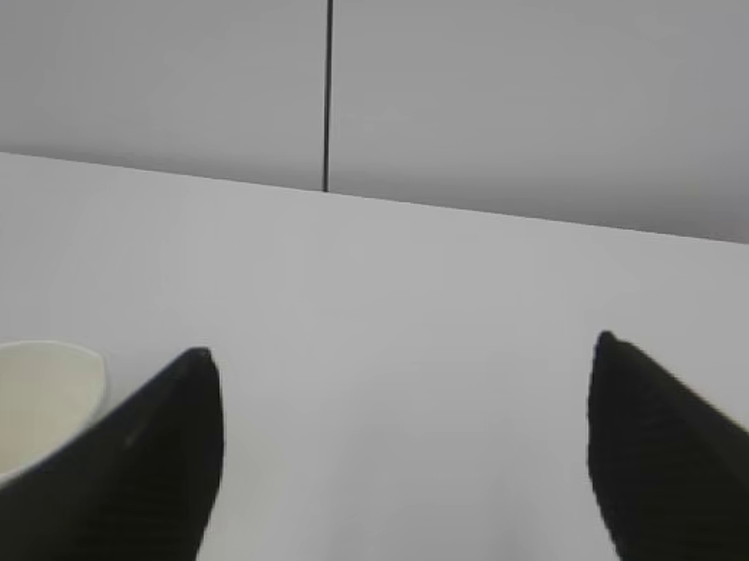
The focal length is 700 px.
can u tell if the cup at pixel (16, 403) is left or right of gripper
Reply in plain English.
With the gripper as reference, the cup at pixel (16, 403) sits to the left.
camera view, up or down, to get the fingers pointed at the cup at pixel (16, 403)
Reply in plain English.
In the camera picture, the jaws need to travel toward the cup at pixel (16, 403) by going down.
Along the approach vector, what's the offset from the TCP to the cup at pixel (16, 403)? No need to be exact. Reply in plain English.
Ignoring sideways offset, the cup at pixel (16, 403) is ahead of the fingertips along the gripper's pointing direction by 16 centimetres.
